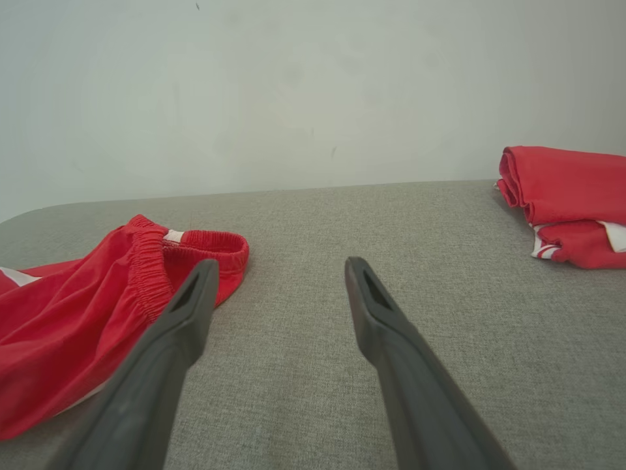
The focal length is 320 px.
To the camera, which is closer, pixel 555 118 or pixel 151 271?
pixel 151 271

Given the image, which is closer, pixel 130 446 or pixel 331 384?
pixel 130 446

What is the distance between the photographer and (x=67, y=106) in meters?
0.600

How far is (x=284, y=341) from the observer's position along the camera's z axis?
199 millimetres

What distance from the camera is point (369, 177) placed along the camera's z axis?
1.810 ft

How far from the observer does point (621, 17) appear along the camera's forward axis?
1.282ft

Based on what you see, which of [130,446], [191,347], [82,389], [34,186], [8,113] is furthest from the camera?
[34,186]

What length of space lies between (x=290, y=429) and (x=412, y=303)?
110 millimetres

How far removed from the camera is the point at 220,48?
0.499 meters

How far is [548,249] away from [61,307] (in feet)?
1.075

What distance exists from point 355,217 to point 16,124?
777mm

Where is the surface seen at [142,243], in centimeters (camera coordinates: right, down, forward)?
(-11.3, 0.5, 20.6)

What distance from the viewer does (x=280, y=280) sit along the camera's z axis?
0.814ft

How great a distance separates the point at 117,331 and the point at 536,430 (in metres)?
0.227

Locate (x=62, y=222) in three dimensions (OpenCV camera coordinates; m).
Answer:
(-0.351, -0.019, 0.426)

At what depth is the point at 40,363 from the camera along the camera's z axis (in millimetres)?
163

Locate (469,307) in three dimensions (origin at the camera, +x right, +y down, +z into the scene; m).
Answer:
(0.099, 0.046, 0.205)

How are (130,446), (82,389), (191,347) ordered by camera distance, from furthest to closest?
(82,389) → (191,347) → (130,446)

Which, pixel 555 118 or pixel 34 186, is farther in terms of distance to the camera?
pixel 34 186

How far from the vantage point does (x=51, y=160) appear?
67.2cm

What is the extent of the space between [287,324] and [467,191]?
0.812 feet

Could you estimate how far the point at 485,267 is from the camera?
233 millimetres

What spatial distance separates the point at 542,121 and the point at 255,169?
17.28 inches
